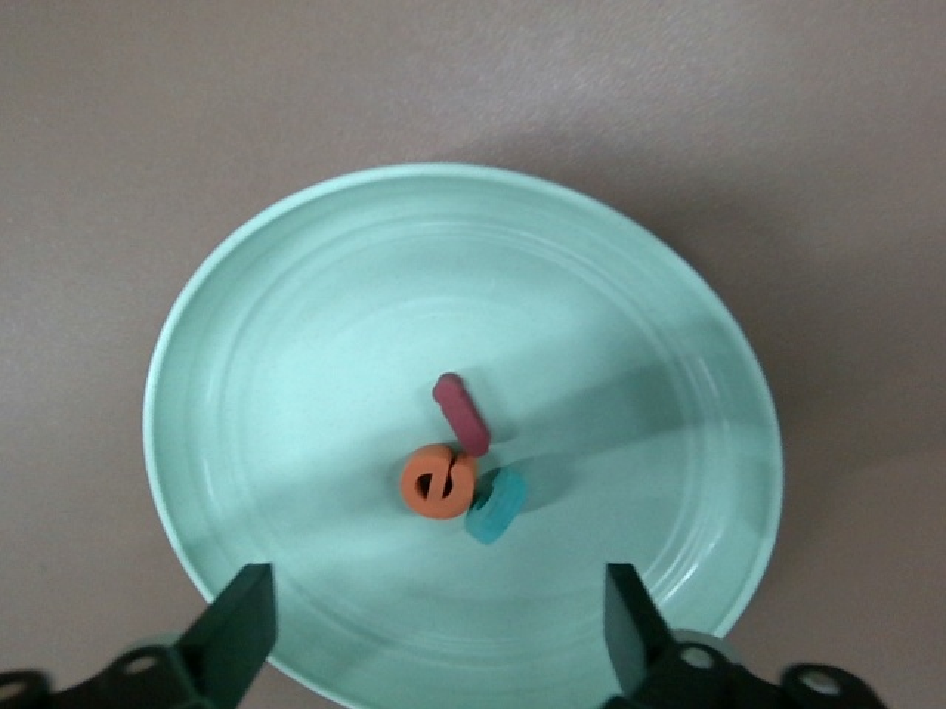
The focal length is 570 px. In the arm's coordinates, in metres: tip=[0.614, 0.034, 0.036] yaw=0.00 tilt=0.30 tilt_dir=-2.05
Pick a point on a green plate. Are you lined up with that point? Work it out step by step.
Green plate: at (368, 325)
Where the gripper would land: (459, 515)
Error right in the picture ≈ -0.029 m
Error up in the picture ≈ 0.063 m
Picture right, in the arm's axes = (cos(yaw), sin(yaw)) = (cos(0.00), sin(0.00)) = (1.000, 0.000)
Picture up, in the arm's axes = (-sin(yaw), cos(yaw)) = (0.000, 1.000)
Move = error right · picture right + error up · picture up = -0.029 · (1.000, 0.000) + 0.063 · (0.000, 1.000) = (-0.029, 0.063) m
Goal = tip + move = (0.614, 0.034) + (-0.029, 0.063) = (0.585, 0.097) m
Length of the move = √((-0.029)² + 0.063²) = 0.069 m
Lined up (within 0.02 m)? 0.069 ≥ 0.02, so no
